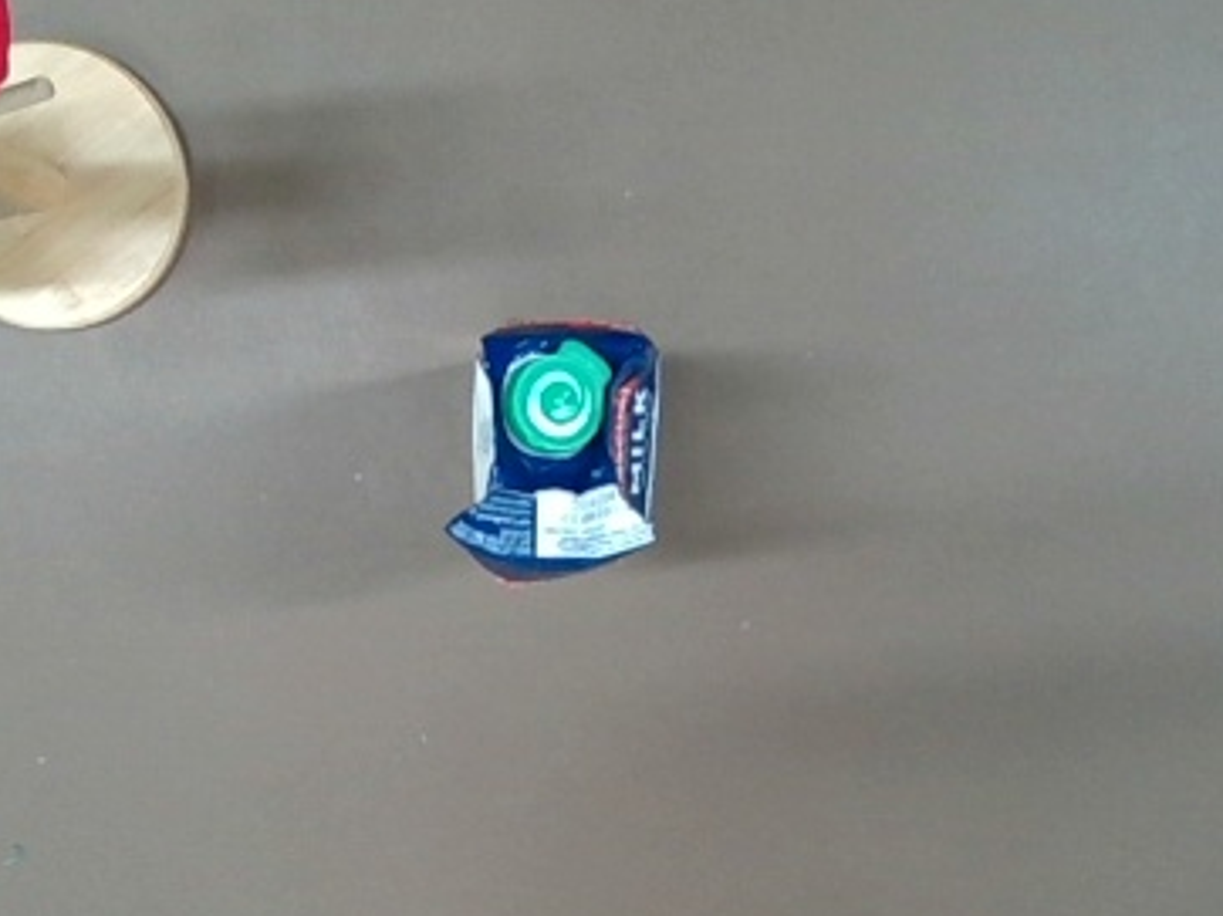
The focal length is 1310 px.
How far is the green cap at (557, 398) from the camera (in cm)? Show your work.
True span: about 3.5 cm
Endpoints: (557, 346), (557, 458)
Span in the image = 458 - 346 = 112 px
Depth = focal length * true span / span in the image = 1310 * 3.5 / 112 = 40.9 cm
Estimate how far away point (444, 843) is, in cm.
62.9
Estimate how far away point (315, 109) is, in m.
0.58
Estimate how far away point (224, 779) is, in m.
0.62
